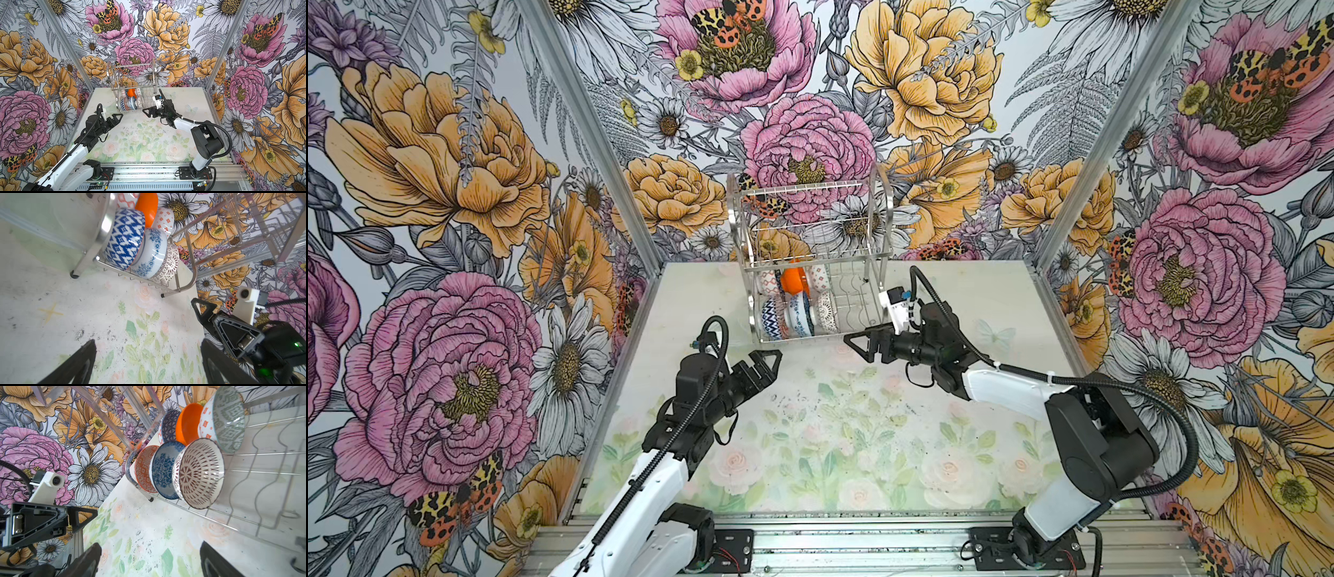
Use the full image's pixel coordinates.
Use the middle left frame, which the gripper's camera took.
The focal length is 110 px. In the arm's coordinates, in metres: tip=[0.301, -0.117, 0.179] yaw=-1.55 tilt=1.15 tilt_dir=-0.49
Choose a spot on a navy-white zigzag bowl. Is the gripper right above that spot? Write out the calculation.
Navy-white zigzag bowl: at (123, 241)
Spot straight below the gripper: (79, 344)
Error right in the image ~ -0.012 m (measured parallel to the ground, though from here the point appears right of the landing spot)
Error up in the image ~ 0.138 m
Image right, in the arm's axes = (cos(yaw), sin(yaw)) = (cos(-1.55), sin(-1.55)) = (0.021, -1.000)
Image up, in the arm's axes = (-sin(yaw), cos(yaw)) = (1.000, 0.021)
Move = error right * image right + error up * image up = -0.012 * (0.021, -1.000) + 0.138 * (1.000, 0.021) = (0.138, 0.015) m
Goal = tip + move = (0.301, -0.117) + (0.138, 0.015) = (0.439, -0.102) m
Length of the move = sqrt(0.138**2 + 0.015**2) = 0.139 m
Lined up (within 0.02 m)? 0.139 >= 0.02, so no
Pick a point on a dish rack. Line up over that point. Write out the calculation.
Dish rack: at (105, 226)
Spot straight below the gripper: (79, 344)
Error right in the image ~ -0.045 m (measured parallel to the ground, though from here the point appears right of the landing spot)
Error up in the image ~ 0.129 m
Image right, in the arm's axes = (cos(yaw), sin(yaw)) = (cos(-1.55), sin(-1.55)) = (0.021, -1.000)
Image up, in the arm's axes = (-sin(yaw), cos(yaw)) = (1.000, 0.021)
Move = error right * image right + error up * image up = -0.045 * (0.021, -1.000) + 0.129 * (1.000, 0.021) = (0.128, 0.048) m
Goal = tip + move = (0.301, -0.117) + (0.128, 0.048) = (0.429, -0.069) m
Length of the move = sqrt(0.128**2 + 0.048**2) = 0.137 m
Lined up to begin with (within 0.02 m)? 0.137 >= 0.02, so no
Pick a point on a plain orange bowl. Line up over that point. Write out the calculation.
Plain orange bowl: at (147, 207)
Spot straight below the gripper: (79, 344)
Error right in the image ~ 0.037 m
Error up in the image ~ 0.274 m
Image right, in the arm's axes = (cos(yaw), sin(yaw)) = (cos(-1.55), sin(-1.55)) = (0.021, -1.000)
Image up, in the arm's axes = (-sin(yaw), cos(yaw)) = (1.000, 0.021)
Move = error right * image right + error up * image up = 0.037 * (0.021, -1.000) + 0.274 * (1.000, 0.021) = (0.275, -0.031) m
Goal = tip + move = (0.301, -0.117) + (0.275, -0.031) = (0.576, -0.148) m
Length of the move = sqrt(0.275**2 + (-0.031)**2) = 0.277 m
Lined up to begin with (within 0.02 m)? 0.277 >= 0.02, so no
